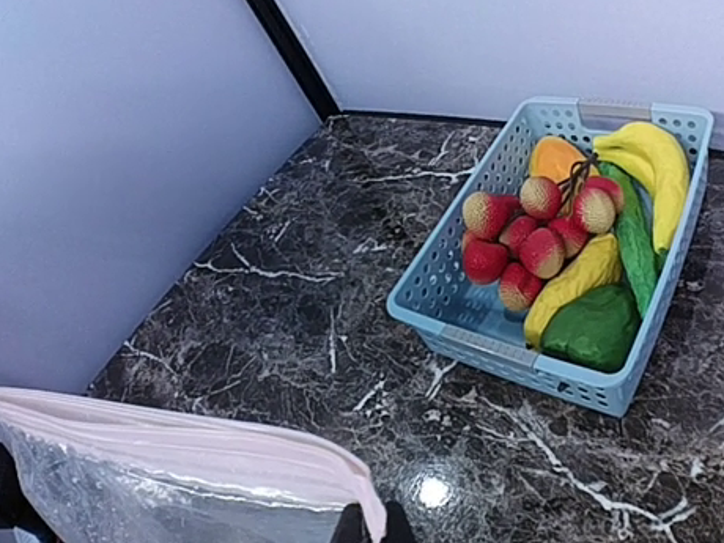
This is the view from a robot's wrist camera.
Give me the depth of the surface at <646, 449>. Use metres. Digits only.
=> 0.347
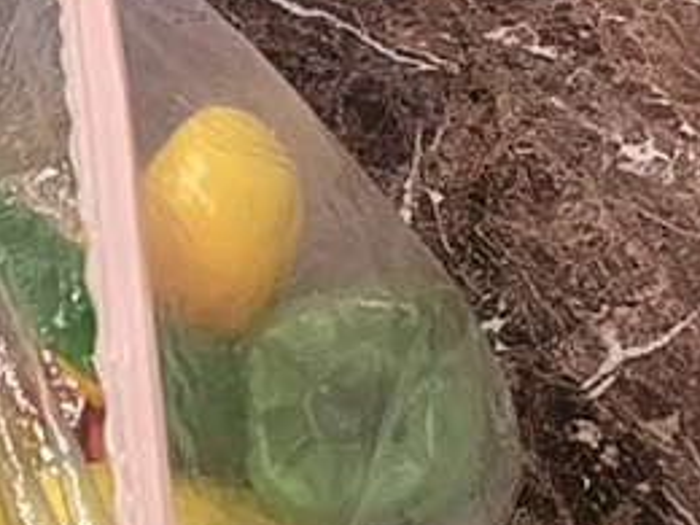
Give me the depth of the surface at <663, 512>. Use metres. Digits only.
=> 0.363
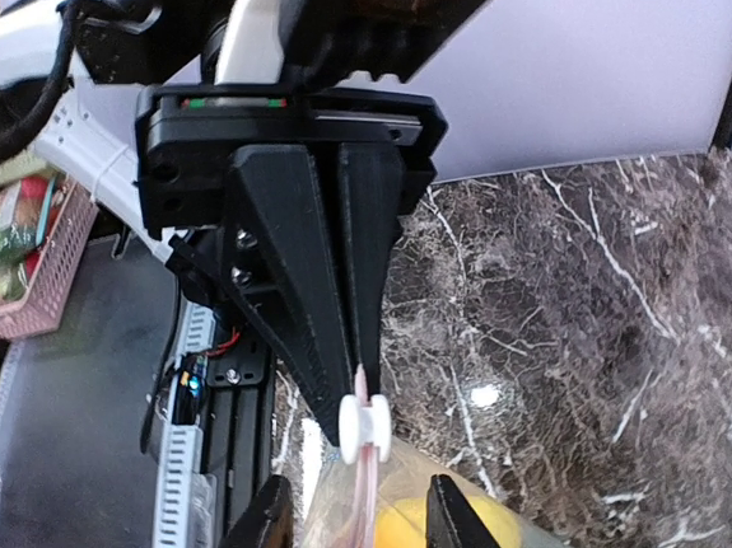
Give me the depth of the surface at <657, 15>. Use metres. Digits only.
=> 0.408
